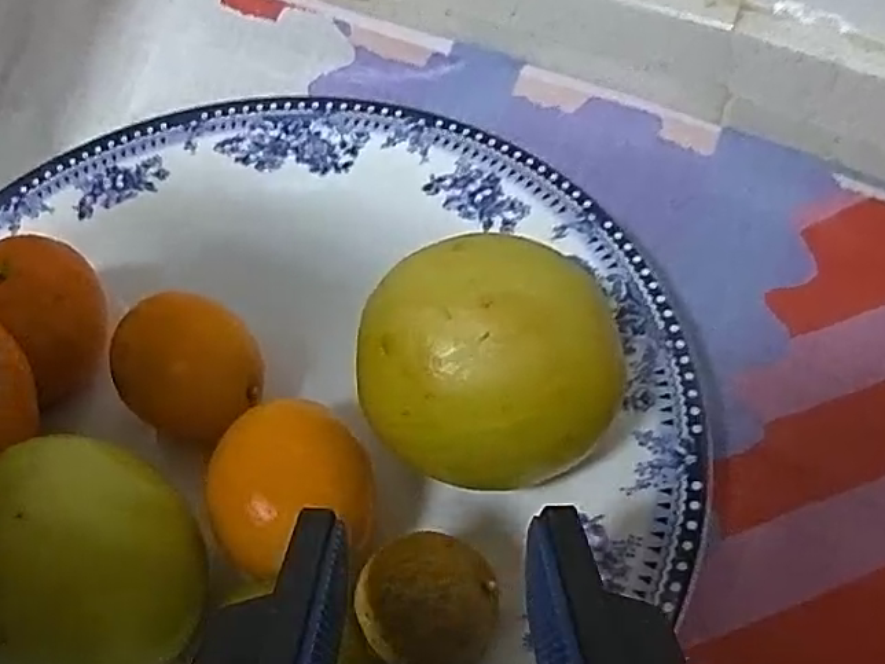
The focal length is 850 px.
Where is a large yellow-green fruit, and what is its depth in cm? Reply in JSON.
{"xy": [488, 348], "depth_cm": 14.6}
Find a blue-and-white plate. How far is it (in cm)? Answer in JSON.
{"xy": [274, 206], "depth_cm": 22.9}
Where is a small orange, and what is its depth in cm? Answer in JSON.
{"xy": [37, 286], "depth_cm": 17.9}
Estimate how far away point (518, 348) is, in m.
0.145
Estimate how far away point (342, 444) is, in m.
0.153
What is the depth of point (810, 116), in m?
0.211
